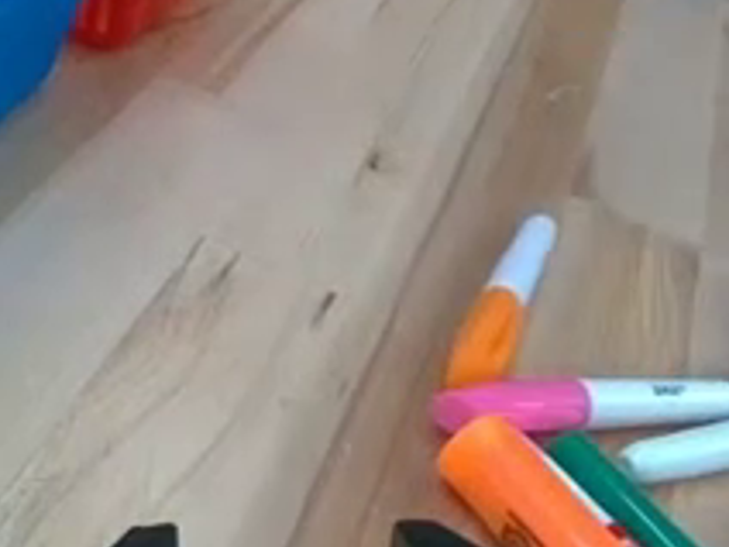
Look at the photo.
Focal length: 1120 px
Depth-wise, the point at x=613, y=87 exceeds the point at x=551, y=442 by 18 centimeters.
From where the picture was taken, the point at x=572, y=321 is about 31 centimeters away.
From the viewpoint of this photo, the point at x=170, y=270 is 28 centimeters away.
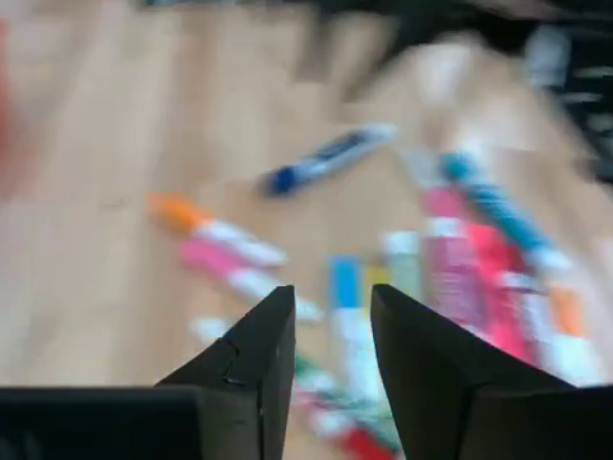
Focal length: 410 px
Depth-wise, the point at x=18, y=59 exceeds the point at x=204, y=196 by 5 centimeters.
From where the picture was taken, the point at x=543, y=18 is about 21 centimeters away.
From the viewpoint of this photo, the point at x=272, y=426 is 7 centimeters away.
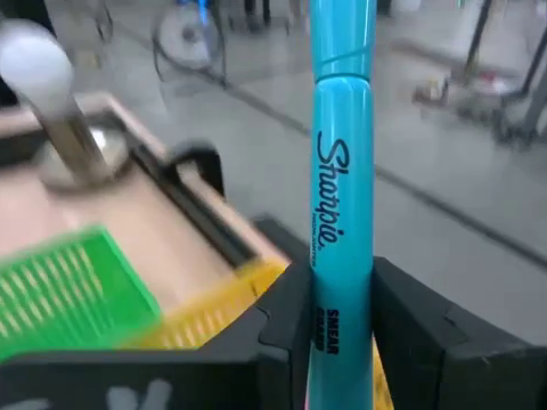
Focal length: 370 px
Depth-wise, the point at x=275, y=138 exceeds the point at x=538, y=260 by 89 centimeters.
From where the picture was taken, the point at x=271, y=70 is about 341 centimeters away.
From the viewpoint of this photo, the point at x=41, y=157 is 44 centimeters away.
